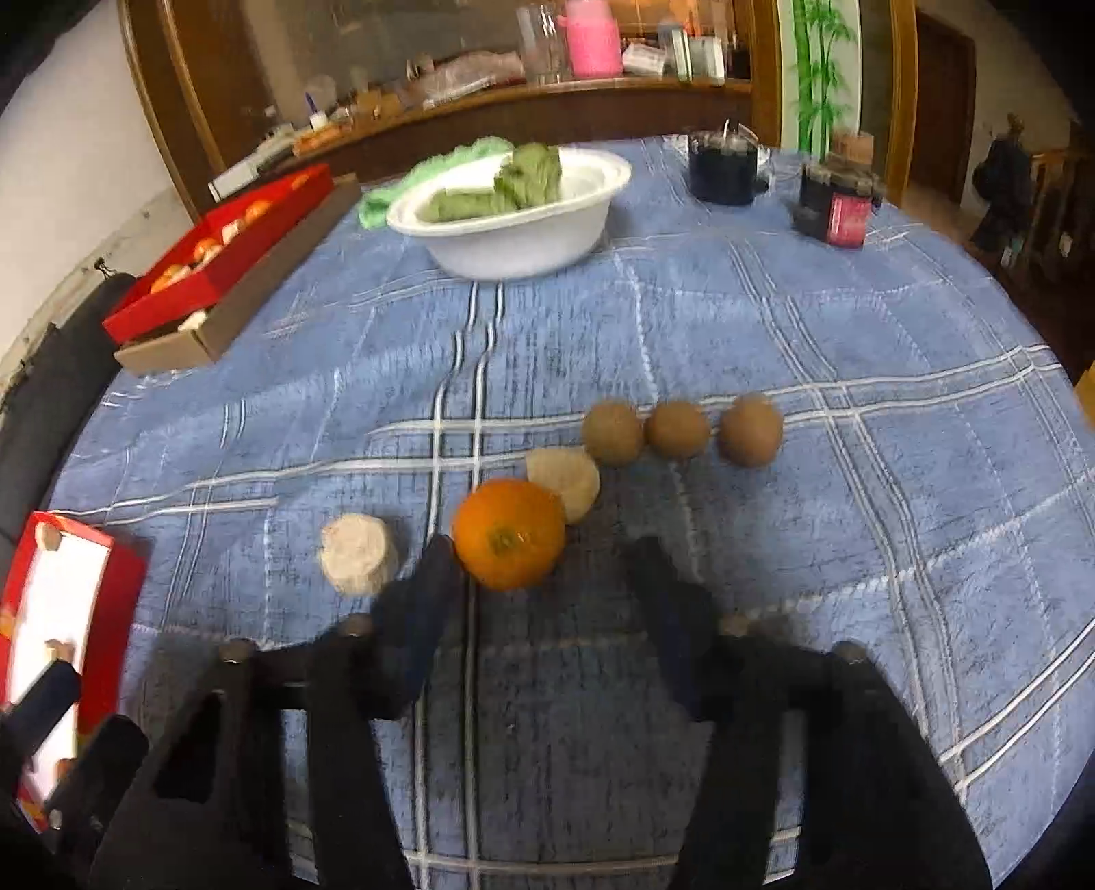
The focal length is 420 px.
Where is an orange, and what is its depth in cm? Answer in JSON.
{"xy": [511, 524], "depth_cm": 11.1}
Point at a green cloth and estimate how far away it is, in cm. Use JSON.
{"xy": [374, 205], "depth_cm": 34.9}
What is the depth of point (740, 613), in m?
0.107
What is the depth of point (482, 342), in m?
0.197
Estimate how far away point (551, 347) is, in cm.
18.7
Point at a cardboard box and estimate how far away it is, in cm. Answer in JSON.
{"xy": [207, 338], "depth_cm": 24.9}
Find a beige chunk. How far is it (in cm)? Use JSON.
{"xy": [359, 561], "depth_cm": 12.2}
